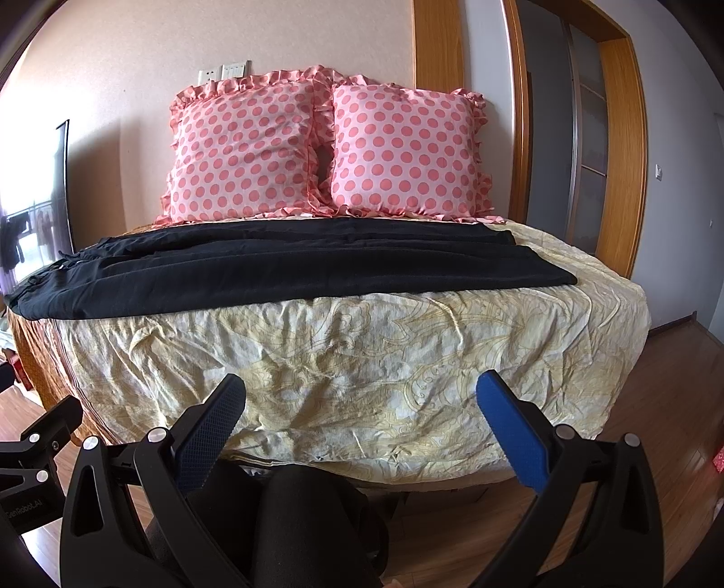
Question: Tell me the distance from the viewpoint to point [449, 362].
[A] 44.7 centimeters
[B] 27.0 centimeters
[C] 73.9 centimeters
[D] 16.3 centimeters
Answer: B

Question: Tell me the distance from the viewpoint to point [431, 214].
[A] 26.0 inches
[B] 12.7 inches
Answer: A

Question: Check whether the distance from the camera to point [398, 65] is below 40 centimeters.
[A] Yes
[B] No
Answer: B

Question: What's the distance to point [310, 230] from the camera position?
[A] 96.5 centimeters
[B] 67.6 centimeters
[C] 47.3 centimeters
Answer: C

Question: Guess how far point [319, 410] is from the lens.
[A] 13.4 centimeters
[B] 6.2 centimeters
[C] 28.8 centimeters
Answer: C

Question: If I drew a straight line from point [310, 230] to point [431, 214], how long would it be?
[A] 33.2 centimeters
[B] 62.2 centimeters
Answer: A

